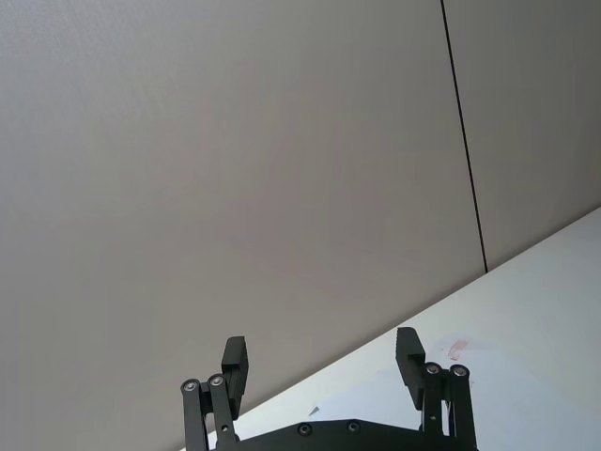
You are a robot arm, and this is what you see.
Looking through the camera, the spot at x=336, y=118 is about 40.8 cm away.
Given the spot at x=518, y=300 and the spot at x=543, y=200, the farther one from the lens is the spot at x=543, y=200.
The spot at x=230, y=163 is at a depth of 36.6 cm.
